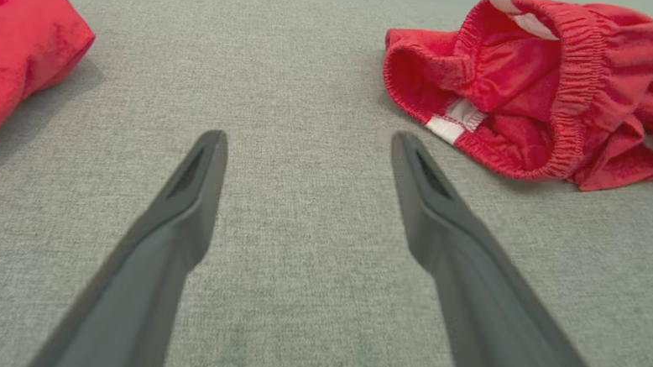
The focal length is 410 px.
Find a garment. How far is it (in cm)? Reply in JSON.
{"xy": [565, 94], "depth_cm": 19.9}
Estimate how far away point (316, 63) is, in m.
0.292
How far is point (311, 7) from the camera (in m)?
0.377
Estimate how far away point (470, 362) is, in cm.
6.3
